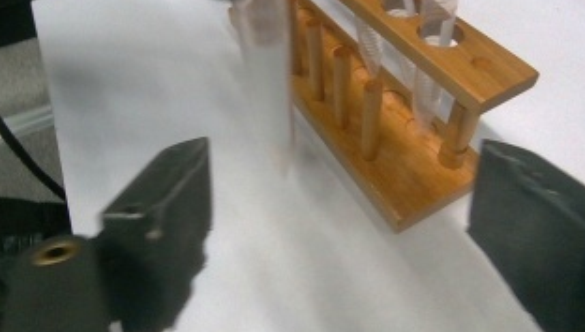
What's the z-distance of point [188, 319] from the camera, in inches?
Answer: 8.3 in
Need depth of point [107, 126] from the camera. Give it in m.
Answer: 0.296 m
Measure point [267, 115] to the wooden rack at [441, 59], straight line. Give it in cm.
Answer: 8.9 cm
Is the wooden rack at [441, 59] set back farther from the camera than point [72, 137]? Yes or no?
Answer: no
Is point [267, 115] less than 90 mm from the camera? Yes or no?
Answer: no
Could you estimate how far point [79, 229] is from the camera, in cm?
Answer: 24.6 cm
